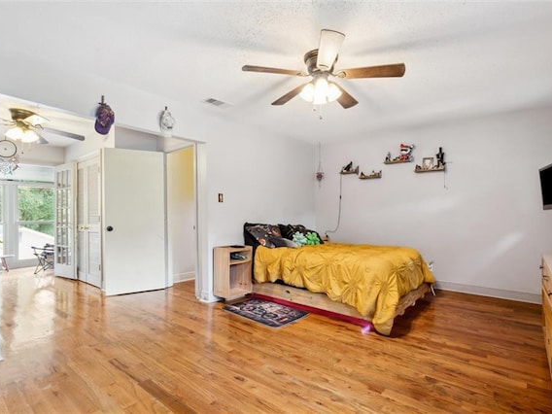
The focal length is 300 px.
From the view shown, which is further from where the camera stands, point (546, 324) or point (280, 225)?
point (280, 225)

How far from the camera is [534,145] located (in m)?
3.72

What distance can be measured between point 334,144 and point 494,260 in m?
3.05

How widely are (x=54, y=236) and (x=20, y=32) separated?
453 cm

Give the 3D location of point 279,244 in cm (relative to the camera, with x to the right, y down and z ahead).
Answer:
(5, 51, 408)

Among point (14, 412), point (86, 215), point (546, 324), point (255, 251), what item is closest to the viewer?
point (14, 412)

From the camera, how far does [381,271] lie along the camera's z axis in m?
2.87

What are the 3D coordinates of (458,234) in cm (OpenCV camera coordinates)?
(259, 39, 422)

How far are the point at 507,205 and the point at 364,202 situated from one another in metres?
1.96

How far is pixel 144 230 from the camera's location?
4569 mm

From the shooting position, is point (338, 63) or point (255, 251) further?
point (255, 251)

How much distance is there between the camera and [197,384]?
79.9 inches

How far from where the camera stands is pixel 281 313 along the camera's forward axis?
11.2 ft

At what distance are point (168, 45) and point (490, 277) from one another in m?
4.62

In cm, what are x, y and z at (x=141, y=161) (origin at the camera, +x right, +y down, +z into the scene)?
(-204, -69, 459)

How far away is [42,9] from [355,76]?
7.18 ft

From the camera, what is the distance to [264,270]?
154 inches

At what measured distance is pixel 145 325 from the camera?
3.10 metres

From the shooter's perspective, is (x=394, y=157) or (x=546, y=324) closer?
(x=546, y=324)

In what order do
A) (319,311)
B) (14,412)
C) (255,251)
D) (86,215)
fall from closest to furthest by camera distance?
1. (14,412)
2. (319,311)
3. (255,251)
4. (86,215)

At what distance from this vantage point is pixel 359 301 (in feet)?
9.54

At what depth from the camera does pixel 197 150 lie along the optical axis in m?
4.01

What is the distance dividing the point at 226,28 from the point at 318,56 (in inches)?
26.9
